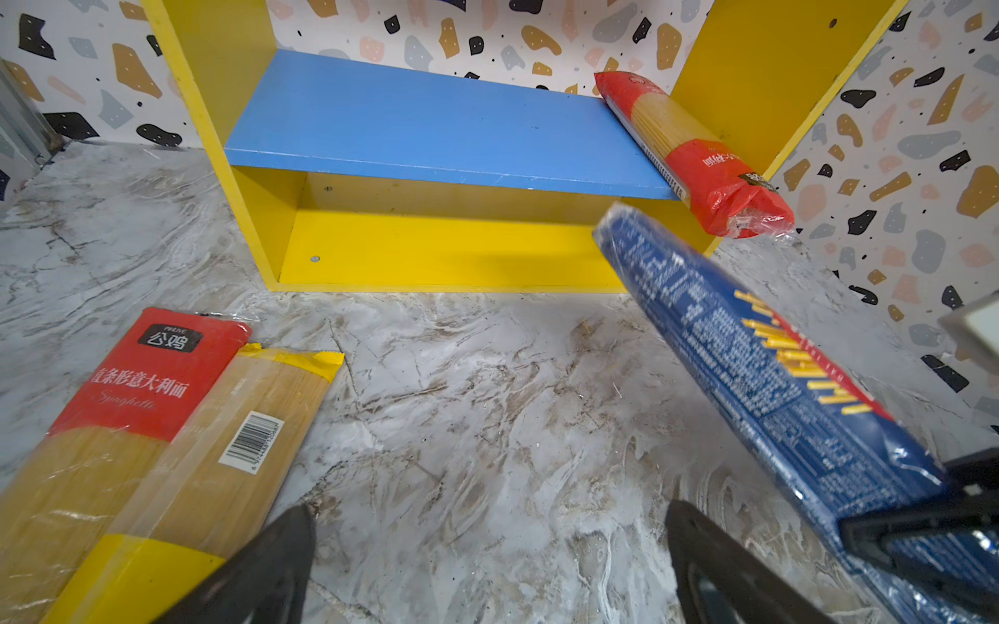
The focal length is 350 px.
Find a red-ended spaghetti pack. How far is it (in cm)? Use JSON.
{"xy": [737, 206], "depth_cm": 29.5}
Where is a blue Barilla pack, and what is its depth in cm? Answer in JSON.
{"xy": [848, 464], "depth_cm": 17.3}
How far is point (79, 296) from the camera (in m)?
0.33
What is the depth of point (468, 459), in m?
0.30
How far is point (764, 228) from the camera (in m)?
0.32
